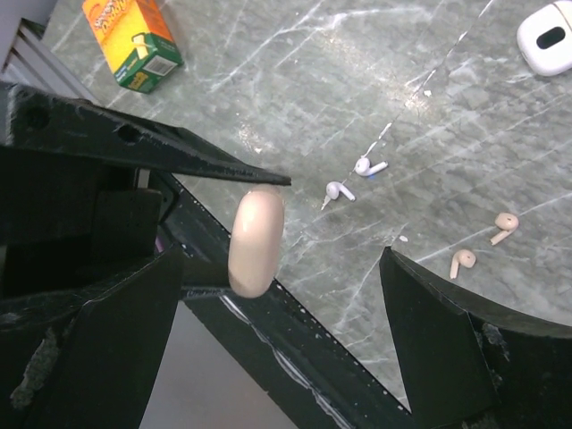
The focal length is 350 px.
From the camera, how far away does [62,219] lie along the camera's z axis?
6.07 inches

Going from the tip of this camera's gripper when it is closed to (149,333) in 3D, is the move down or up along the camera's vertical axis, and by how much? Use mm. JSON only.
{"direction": "down", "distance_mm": 22}

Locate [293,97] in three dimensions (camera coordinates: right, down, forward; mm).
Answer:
(1, -126, 385)

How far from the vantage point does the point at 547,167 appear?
30.2 cm

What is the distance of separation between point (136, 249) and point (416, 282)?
0.528 feet

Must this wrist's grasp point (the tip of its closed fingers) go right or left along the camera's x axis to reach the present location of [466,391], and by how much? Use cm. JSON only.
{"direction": "right", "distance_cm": 4.2}

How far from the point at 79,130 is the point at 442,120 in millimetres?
303

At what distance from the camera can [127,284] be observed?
0.101 meters

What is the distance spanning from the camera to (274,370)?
418mm

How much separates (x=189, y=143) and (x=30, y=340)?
0.146 metres

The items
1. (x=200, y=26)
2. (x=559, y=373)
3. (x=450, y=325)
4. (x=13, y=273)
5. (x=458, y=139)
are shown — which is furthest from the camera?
(x=200, y=26)

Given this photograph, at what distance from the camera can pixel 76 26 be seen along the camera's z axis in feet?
1.652

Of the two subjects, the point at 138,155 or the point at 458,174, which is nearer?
the point at 138,155

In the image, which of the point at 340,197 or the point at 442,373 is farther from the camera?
the point at 340,197

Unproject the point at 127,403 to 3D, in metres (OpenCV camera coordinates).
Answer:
(-0.048, 0.055, 0.101)

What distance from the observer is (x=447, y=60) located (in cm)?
32.5

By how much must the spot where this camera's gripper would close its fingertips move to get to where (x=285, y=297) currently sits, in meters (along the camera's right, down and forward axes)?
(-0.003, 0.079, 0.259)

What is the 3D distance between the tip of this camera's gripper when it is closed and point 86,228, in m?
0.095

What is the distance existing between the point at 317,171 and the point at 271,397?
0.909ft

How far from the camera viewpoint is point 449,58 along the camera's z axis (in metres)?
0.324

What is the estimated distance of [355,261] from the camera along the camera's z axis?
1.227 feet

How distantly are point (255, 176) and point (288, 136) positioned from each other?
22.7cm

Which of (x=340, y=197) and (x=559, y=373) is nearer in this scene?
(x=559, y=373)

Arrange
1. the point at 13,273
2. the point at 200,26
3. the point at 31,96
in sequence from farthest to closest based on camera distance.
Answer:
1. the point at 200,26
2. the point at 13,273
3. the point at 31,96

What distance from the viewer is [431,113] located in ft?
1.096

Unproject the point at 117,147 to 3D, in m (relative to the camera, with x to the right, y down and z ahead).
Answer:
(-0.073, -0.027, 0.145)

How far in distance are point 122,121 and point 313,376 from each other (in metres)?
0.354
